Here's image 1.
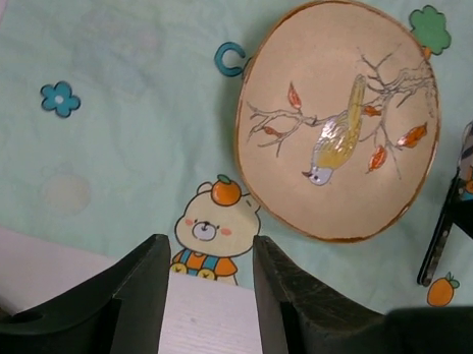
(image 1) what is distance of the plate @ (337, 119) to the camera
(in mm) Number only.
348
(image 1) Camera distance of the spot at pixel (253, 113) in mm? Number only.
315
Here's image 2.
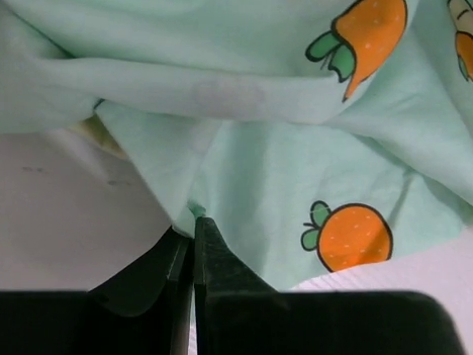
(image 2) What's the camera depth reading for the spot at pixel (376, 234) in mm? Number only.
172
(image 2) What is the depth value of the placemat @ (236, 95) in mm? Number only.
101
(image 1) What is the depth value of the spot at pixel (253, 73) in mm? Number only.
308
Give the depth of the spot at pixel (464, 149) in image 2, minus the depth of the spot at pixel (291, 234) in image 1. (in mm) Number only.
-189
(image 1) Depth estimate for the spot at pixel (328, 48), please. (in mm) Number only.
339
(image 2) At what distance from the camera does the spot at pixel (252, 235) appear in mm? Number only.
153
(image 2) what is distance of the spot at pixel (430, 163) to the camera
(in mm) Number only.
161
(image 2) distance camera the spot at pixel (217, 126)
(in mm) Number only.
133
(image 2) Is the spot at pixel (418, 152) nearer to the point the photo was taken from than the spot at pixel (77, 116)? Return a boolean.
False
